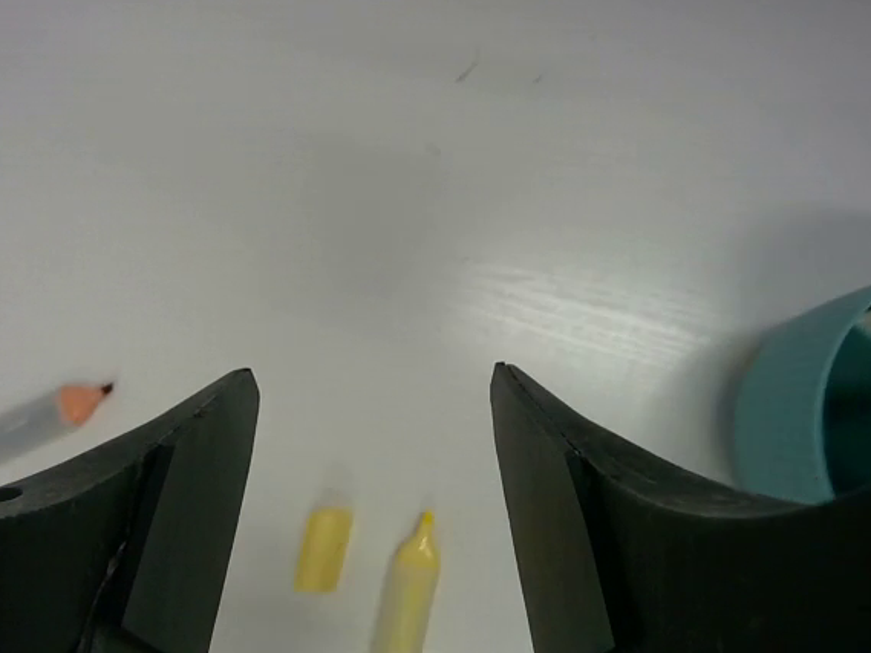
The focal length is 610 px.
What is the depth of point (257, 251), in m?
0.351
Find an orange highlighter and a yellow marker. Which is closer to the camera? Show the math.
Orange highlighter: pixel (22, 428), depth ~ 34.0 cm
Yellow marker: pixel (414, 574), depth ~ 30.1 cm
Comparison: 30.1 < 34.0
Closer to the camera: yellow marker
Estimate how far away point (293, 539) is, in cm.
31.6
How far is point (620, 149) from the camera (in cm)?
34.7
